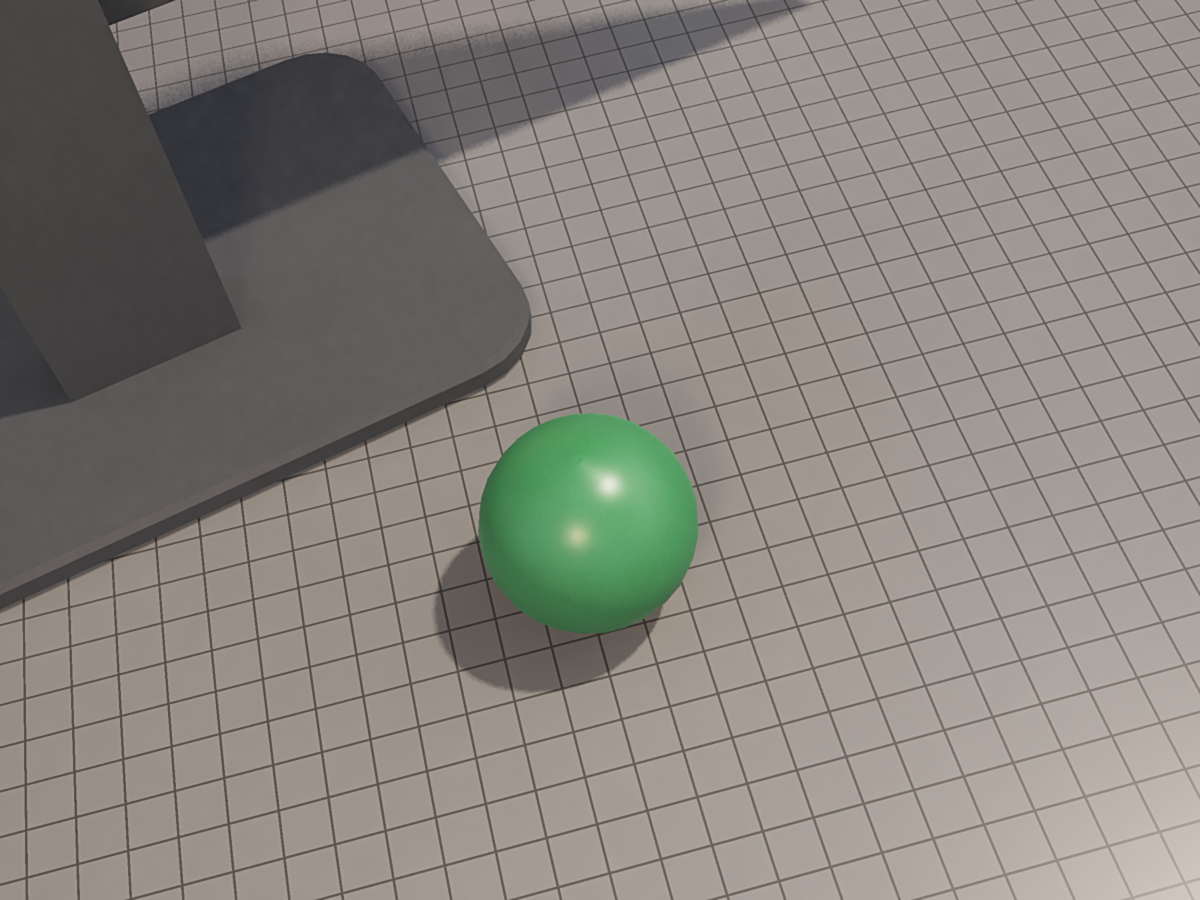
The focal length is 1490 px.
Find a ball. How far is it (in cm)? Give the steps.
Location: (588, 523)
Edges: (588, 413), (588, 633)
Size in pixels = 633 - 413 = 220 px
Real size ≈ 5.5 cm
Distance from the camera = focal length × real size / size in pixels = 1490 × 5.5 / 220 = 37.2 cm
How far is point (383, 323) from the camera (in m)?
0.456
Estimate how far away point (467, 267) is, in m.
0.467
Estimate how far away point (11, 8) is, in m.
0.353
